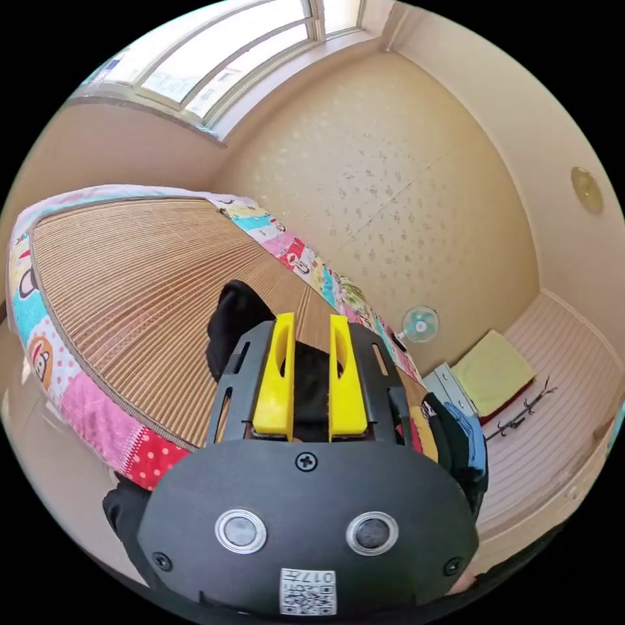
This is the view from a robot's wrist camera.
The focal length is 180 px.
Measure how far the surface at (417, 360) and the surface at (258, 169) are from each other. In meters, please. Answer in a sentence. The distance separating the surface at (417, 360) and the surface at (258, 169) is roughly 3.02m.
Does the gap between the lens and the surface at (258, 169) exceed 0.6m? Yes
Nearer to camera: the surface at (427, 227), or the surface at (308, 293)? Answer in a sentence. Between the surface at (427, 227) and the surface at (308, 293), the one closer to the camera is the surface at (308, 293).
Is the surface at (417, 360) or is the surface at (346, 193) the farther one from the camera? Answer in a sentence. Out of the surface at (417, 360) and the surface at (346, 193), the one further from the camera is the surface at (417, 360).
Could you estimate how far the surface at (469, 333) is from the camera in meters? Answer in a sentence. Seen from the camera, the surface at (469, 333) lies at a depth of 2.15m.
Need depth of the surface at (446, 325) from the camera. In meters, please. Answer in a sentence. The surface at (446, 325) has a depth from the camera of 2.09m.
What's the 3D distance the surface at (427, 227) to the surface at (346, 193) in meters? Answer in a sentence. Going straight from the surface at (427, 227) to the surface at (346, 193) covers 0.91m.
